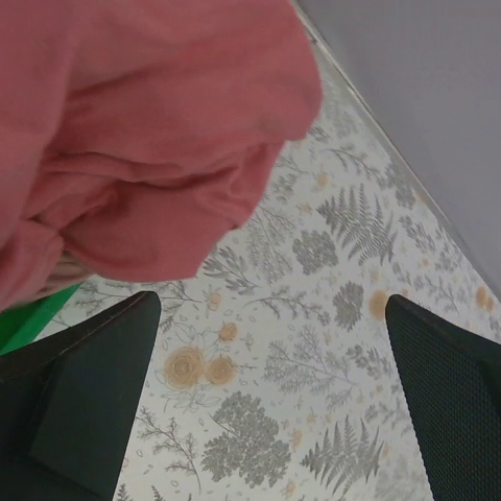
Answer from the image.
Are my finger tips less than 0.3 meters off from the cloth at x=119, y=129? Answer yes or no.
Yes.
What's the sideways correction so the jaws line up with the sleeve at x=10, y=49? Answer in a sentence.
The left-right offset of the sleeve at x=10, y=49 with respect to the end effector is 0.083 meters to the left.
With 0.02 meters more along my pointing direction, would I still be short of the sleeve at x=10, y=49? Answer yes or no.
Yes.
